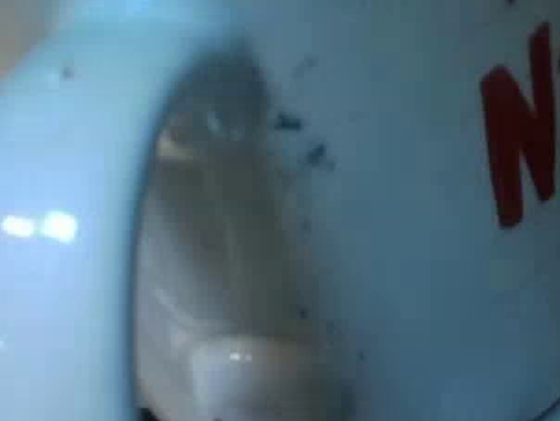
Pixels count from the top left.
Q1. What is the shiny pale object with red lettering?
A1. A mug

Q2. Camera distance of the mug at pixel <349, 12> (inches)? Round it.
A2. 4

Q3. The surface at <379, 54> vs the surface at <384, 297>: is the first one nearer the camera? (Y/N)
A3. Y

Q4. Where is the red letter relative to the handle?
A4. The red letter is to the right of the handle.

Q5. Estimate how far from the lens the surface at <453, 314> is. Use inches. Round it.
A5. 5

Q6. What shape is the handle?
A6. It is a curved loop.

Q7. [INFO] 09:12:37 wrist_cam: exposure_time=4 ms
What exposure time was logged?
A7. 4 ms

